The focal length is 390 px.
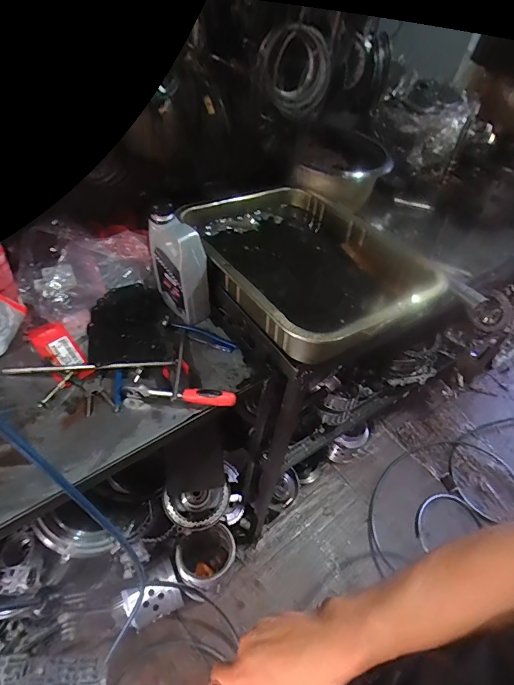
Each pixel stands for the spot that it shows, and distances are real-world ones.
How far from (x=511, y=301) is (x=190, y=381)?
871mm

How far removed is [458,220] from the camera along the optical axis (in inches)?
44.91

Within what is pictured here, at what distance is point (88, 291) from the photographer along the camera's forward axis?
0.856 m

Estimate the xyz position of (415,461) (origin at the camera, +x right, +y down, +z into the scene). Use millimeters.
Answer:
(590, 443, 1463)

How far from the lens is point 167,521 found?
0.916 m

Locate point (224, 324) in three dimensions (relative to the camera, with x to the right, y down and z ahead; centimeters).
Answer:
(-6.7, -3.8, 80.8)

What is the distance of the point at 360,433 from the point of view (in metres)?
1.424

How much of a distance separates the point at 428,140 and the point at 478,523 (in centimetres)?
122.3

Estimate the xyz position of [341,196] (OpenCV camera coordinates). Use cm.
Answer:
(22.8, -39.4, 105.9)

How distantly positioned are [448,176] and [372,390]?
26.50 inches

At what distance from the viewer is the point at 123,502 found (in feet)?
2.847

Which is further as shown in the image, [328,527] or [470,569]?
[328,527]

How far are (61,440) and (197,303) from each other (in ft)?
1.148

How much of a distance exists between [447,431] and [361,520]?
499mm

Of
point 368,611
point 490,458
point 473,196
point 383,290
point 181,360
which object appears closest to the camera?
point 368,611

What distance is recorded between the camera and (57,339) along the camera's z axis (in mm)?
766

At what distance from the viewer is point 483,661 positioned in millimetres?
282

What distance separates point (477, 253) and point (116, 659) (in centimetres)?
145.6

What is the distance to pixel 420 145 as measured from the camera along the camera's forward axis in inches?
47.69

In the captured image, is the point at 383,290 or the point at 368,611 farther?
the point at 383,290

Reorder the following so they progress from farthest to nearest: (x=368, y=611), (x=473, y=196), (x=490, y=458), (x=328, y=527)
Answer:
(x=490, y=458) → (x=328, y=527) → (x=473, y=196) → (x=368, y=611)

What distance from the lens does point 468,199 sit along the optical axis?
1.065 metres

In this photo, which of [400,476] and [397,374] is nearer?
[397,374]
